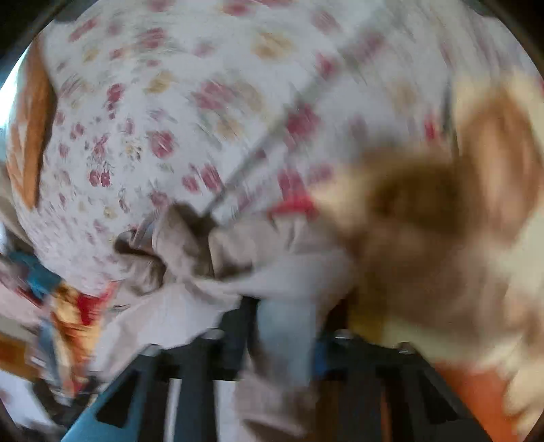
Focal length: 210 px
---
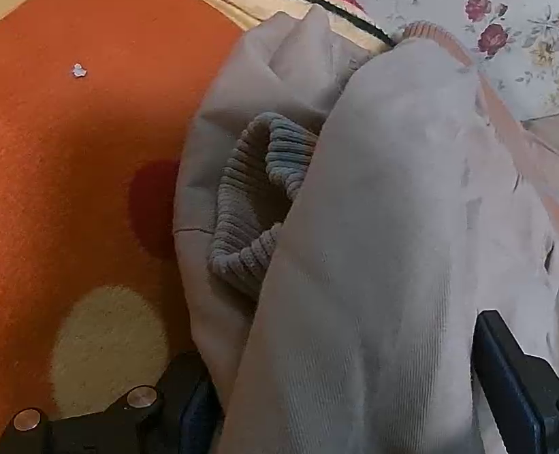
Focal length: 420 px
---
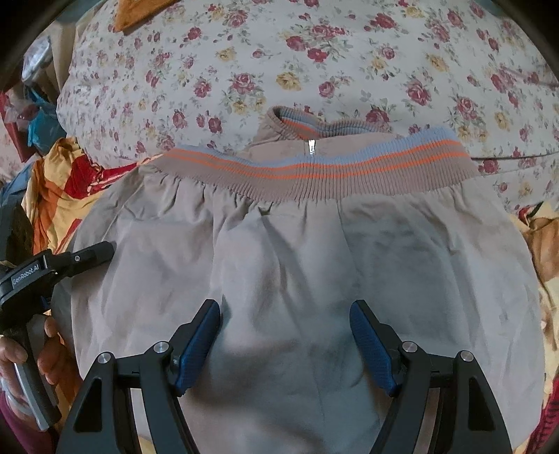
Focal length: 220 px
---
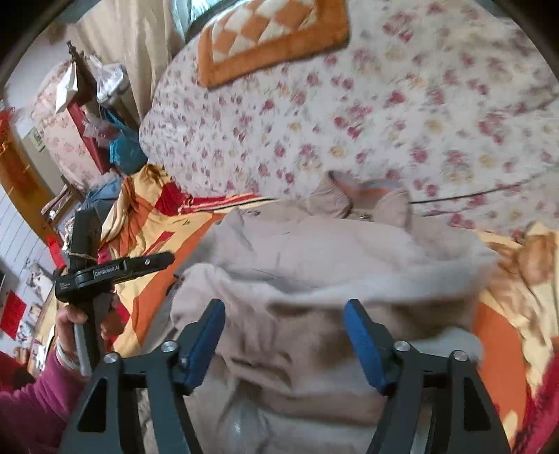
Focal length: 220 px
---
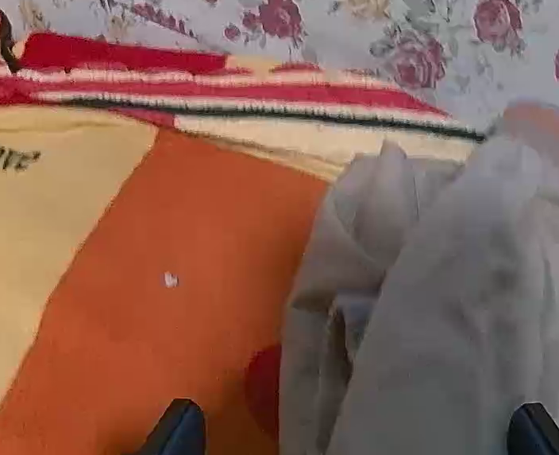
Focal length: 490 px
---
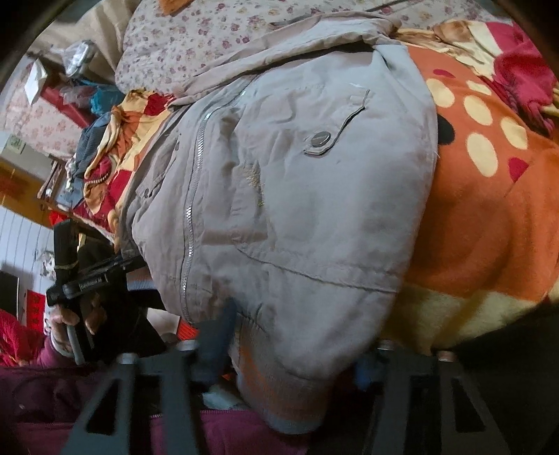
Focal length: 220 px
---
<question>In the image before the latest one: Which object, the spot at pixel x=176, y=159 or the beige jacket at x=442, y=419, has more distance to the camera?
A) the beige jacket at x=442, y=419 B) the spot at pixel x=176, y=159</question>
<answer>B) the spot at pixel x=176, y=159</answer>
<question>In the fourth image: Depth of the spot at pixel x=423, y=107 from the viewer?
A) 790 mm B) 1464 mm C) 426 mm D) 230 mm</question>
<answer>D) 230 mm</answer>
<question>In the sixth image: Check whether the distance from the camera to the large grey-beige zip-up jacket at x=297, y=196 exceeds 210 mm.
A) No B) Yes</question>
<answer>A) No</answer>
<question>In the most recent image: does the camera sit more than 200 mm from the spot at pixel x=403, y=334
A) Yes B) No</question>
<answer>B) No</answer>
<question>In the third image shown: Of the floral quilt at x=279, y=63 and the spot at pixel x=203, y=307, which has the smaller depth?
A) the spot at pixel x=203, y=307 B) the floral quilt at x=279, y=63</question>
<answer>A) the spot at pixel x=203, y=307</answer>
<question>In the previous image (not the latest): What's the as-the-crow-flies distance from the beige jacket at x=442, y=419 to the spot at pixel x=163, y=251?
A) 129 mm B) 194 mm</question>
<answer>A) 129 mm</answer>
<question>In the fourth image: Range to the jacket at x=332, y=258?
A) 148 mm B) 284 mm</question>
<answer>B) 284 mm</answer>
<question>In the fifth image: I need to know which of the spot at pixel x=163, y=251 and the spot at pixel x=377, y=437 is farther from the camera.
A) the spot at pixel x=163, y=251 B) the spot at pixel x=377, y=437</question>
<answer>A) the spot at pixel x=163, y=251</answer>
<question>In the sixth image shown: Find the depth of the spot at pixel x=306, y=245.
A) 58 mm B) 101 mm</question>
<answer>B) 101 mm</answer>
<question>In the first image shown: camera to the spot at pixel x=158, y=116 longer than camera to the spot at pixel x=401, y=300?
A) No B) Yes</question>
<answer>B) Yes</answer>
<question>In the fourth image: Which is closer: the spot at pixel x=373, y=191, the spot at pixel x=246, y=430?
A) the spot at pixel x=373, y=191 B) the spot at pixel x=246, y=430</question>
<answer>B) the spot at pixel x=246, y=430</answer>
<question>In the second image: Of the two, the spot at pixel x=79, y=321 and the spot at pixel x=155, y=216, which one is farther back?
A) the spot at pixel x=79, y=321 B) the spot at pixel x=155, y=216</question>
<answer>B) the spot at pixel x=155, y=216</answer>
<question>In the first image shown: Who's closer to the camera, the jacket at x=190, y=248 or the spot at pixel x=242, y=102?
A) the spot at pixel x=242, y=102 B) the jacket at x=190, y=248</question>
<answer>A) the spot at pixel x=242, y=102</answer>
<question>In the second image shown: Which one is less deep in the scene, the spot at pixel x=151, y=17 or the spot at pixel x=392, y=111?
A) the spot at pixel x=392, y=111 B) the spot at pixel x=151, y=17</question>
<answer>A) the spot at pixel x=392, y=111</answer>
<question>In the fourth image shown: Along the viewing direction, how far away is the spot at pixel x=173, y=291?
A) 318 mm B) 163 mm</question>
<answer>A) 318 mm</answer>
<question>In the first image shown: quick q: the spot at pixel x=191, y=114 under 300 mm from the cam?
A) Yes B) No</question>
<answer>A) Yes</answer>
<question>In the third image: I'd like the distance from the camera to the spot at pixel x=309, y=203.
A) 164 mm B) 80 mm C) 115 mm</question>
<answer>A) 164 mm</answer>
